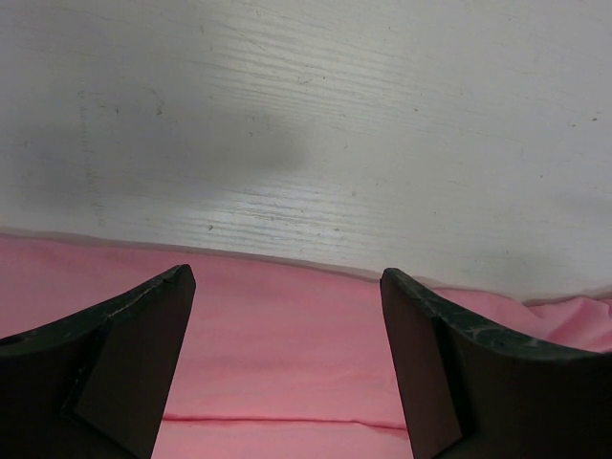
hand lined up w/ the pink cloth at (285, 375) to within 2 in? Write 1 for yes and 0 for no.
0
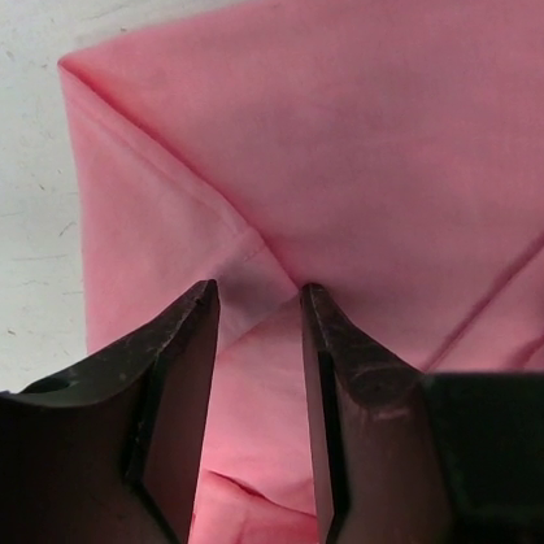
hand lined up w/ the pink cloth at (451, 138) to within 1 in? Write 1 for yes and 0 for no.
0
